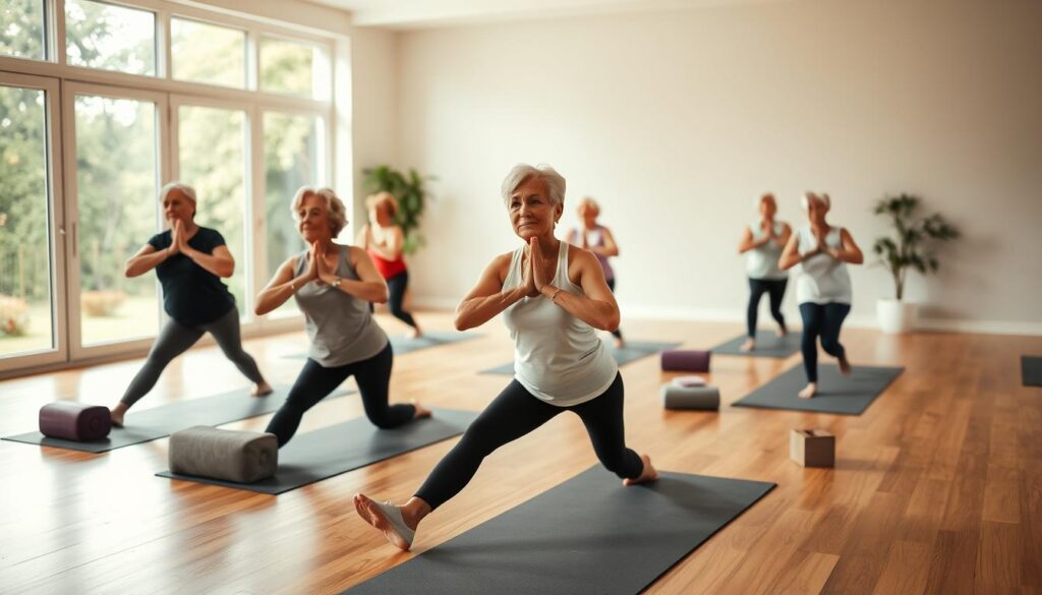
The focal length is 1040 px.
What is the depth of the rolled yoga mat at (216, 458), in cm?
382.4
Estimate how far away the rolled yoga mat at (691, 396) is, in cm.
519.9
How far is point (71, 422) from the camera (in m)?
4.477
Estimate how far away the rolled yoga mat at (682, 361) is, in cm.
640.6
